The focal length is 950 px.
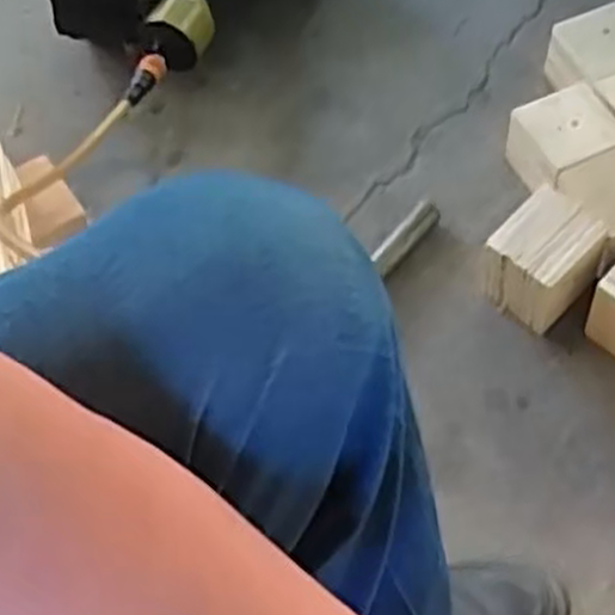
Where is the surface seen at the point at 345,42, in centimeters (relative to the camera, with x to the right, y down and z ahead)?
(4.6, -31.5, 111.5)

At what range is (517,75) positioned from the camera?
1.083m

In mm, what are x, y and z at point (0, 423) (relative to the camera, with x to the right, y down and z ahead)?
(-95, 36, 308)

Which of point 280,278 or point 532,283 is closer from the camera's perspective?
point 280,278

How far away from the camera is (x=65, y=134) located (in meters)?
1.087

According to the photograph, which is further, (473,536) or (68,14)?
(68,14)

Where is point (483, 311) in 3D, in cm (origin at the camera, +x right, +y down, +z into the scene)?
(17.1, 0.3, 90.8)

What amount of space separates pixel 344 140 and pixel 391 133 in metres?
0.057

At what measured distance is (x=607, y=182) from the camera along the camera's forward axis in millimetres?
898

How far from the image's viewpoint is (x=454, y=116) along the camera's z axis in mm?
1065

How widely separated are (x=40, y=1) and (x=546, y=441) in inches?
30.17

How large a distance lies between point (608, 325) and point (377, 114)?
394 mm

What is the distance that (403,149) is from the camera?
102.4 cm

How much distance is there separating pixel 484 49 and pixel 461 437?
1.677 feet

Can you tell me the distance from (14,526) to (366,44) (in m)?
0.918

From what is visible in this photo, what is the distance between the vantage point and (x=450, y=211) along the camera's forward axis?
38.93 inches

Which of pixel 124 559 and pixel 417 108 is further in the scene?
pixel 417 108

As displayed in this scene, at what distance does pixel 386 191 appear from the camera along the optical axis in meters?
0.995

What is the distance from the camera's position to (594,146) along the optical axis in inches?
36.23

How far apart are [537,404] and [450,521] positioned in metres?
0.140

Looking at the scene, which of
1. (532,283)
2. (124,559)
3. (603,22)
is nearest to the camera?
(124,559)

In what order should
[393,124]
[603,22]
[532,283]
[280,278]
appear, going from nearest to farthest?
1. [280,278]
2. [532,283]
3. [603,22]
4. [393,124]

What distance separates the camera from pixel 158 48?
3.449ft
